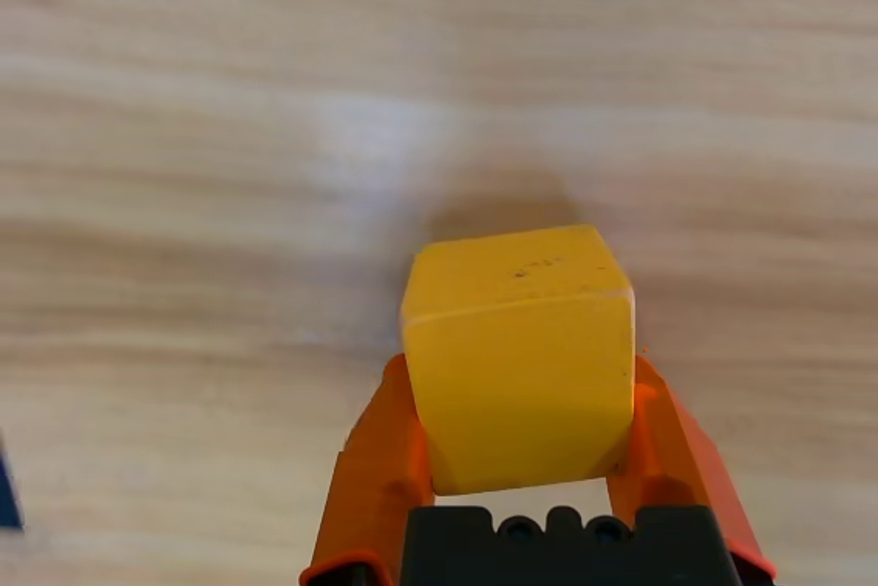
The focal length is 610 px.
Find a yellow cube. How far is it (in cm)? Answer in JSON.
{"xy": [520, 319], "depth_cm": 11.0}
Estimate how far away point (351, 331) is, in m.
0.159
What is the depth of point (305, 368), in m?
0.163
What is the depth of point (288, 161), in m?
0.141
